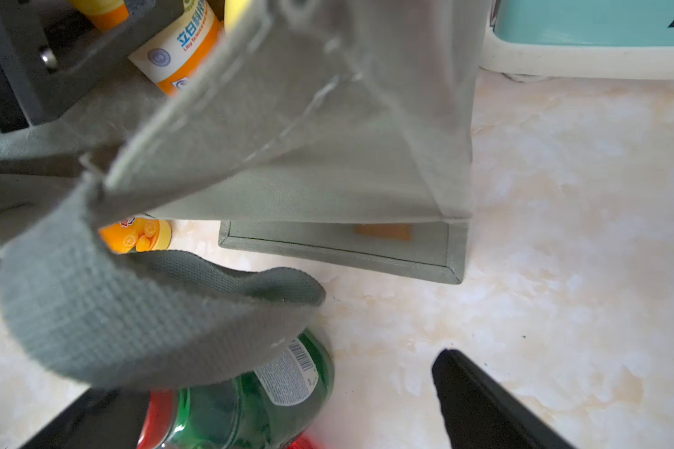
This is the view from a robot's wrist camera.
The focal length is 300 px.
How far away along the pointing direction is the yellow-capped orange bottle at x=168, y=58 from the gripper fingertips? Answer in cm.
about 12.2 cm
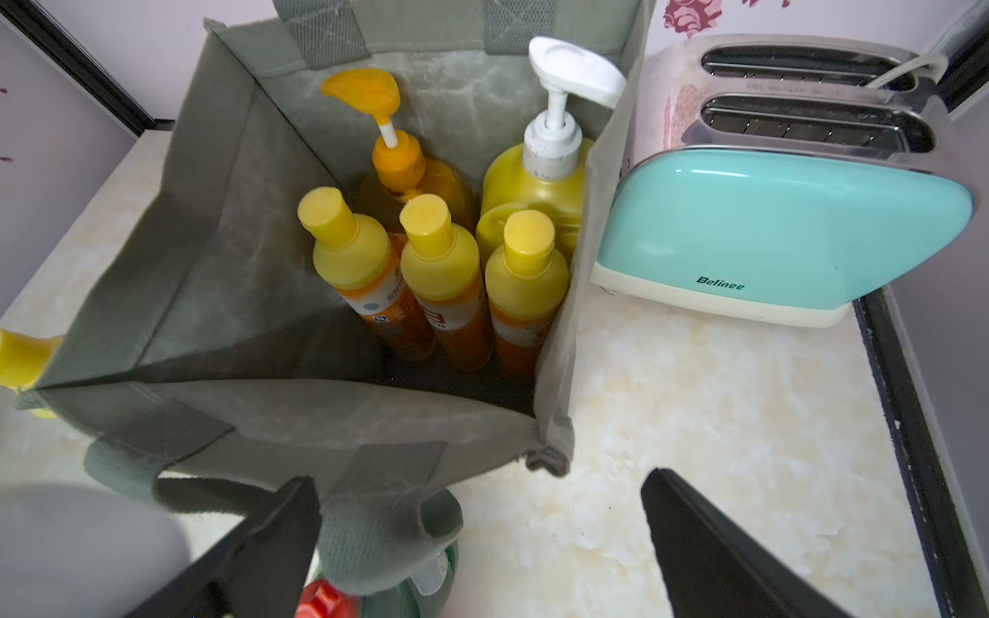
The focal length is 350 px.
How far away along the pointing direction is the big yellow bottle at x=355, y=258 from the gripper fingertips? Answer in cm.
about 15.7 cm
